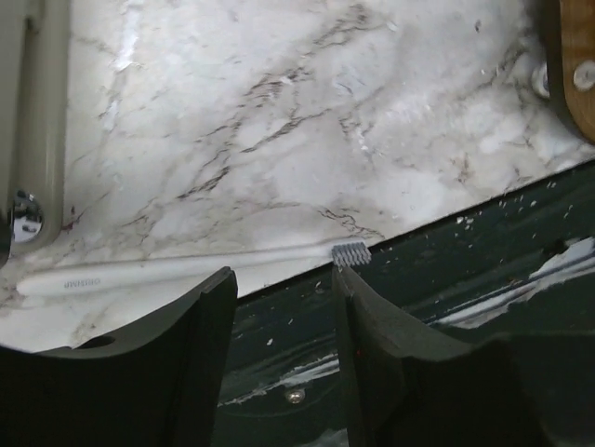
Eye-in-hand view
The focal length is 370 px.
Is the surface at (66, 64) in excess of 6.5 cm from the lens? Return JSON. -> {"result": true}
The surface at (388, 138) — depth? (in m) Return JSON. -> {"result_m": 0.187}
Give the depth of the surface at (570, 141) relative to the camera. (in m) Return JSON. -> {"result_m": 0.201}
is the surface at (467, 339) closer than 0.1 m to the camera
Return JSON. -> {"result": false}
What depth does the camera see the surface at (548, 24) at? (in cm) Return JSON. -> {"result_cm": 16.0}
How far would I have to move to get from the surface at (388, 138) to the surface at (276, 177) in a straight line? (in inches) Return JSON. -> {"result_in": 2.4}
